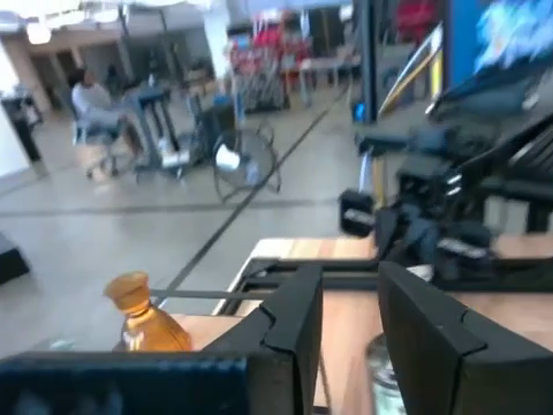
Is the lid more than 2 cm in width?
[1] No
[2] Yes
[2]

